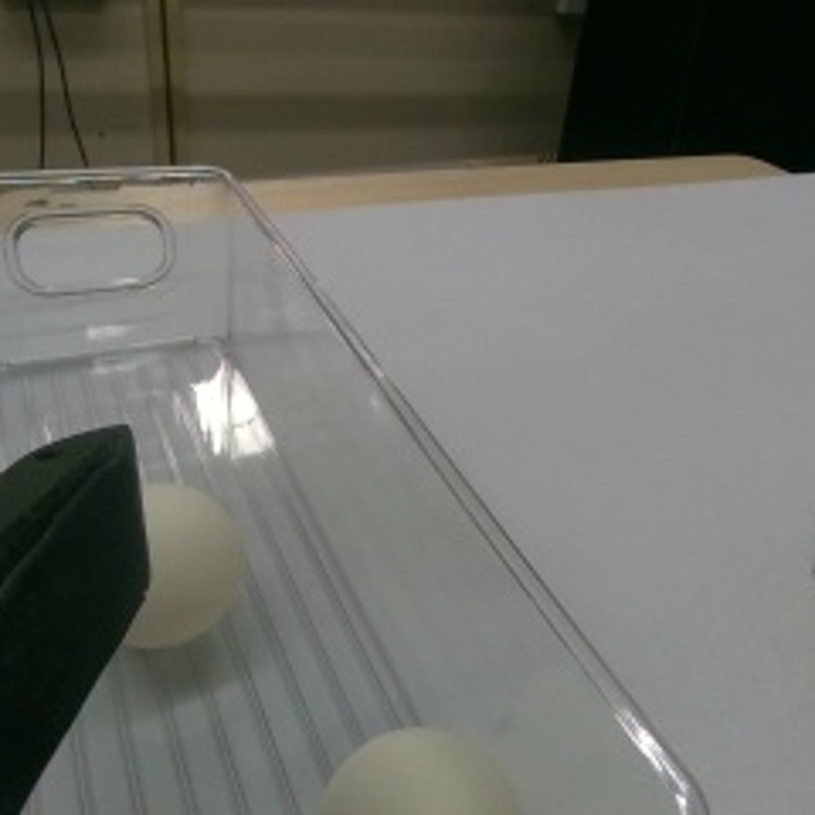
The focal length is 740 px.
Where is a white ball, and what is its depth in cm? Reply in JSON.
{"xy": [195, 545], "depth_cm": 17.6}
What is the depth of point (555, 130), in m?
1.848
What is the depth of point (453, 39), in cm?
158.2
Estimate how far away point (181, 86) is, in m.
1.375
